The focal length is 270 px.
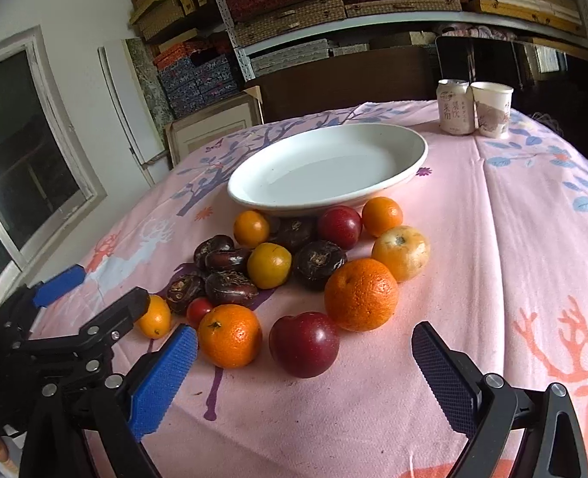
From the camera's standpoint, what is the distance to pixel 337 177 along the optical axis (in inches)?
12.77

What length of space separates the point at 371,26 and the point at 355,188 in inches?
48.94

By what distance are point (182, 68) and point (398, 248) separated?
5.491 feet

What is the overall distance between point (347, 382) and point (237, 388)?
72 millimetres

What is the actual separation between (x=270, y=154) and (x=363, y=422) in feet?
1.260

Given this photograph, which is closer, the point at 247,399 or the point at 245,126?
the point at 247,399

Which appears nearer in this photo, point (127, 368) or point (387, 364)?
point (387, 364)

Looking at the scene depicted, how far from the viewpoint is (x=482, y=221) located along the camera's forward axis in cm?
19.8

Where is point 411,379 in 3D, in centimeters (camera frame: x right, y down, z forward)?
(6.6, 7.9, 12.5)

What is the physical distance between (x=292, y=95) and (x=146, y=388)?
1316mm

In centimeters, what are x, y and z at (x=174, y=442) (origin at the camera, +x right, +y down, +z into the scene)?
(-8.2, 13.4, 12.6)

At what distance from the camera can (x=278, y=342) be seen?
0.459ft

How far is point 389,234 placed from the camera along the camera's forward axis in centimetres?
18.4

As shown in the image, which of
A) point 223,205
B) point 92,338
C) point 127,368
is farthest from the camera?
point 223,205

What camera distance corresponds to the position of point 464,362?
0.224ft

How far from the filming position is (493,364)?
0.357 feet

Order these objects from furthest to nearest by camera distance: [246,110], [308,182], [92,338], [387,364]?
[246,110]
[308,182]
[387,364]
[92,338]

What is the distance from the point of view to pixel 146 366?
72 mm

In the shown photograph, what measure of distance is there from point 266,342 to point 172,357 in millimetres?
103

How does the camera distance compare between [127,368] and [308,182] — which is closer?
[127,368]

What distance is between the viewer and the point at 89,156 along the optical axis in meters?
1.023

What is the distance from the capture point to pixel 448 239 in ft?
0.652

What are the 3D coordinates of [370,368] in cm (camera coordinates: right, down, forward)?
(4.5, 7.7, 14.0)
